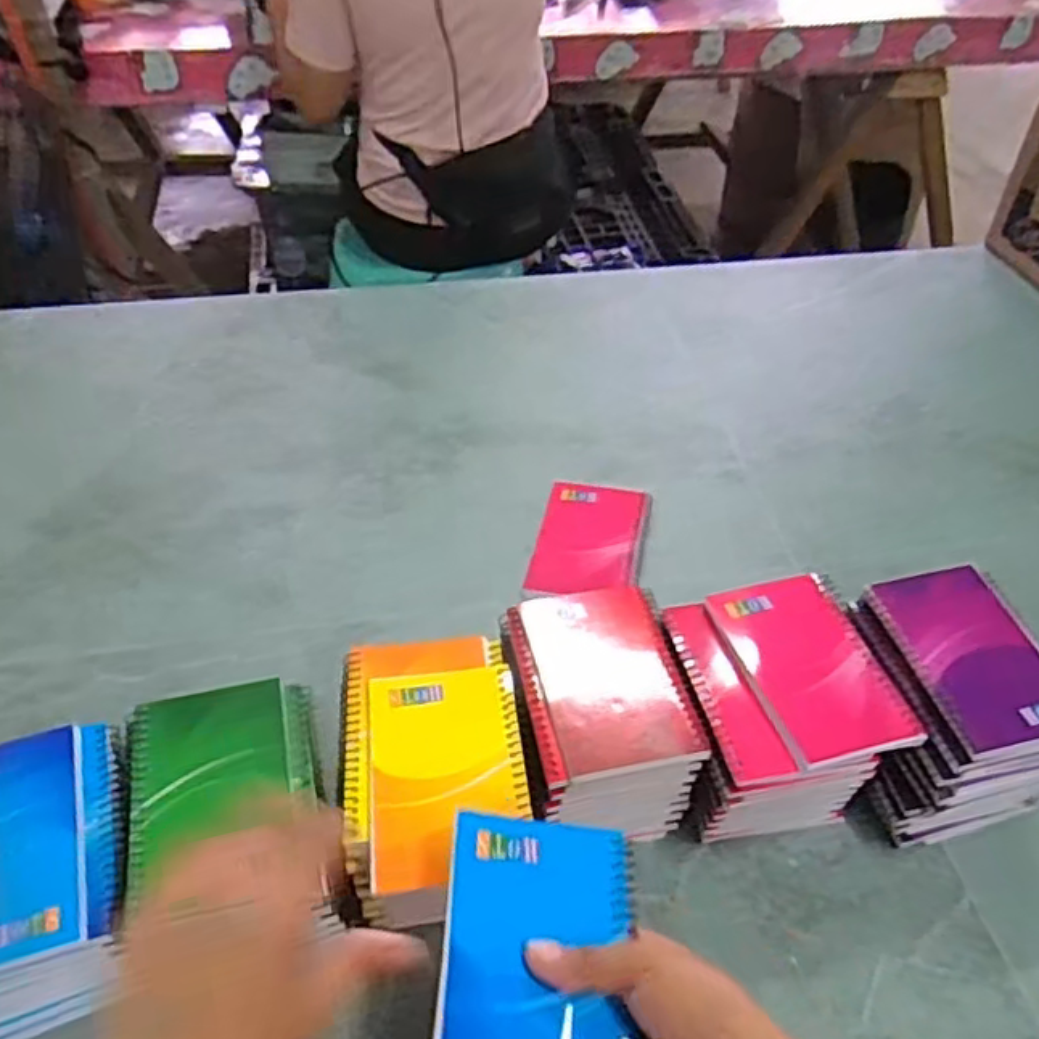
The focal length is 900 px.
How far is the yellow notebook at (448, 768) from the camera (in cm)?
48.1
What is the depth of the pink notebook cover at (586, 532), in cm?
73.2
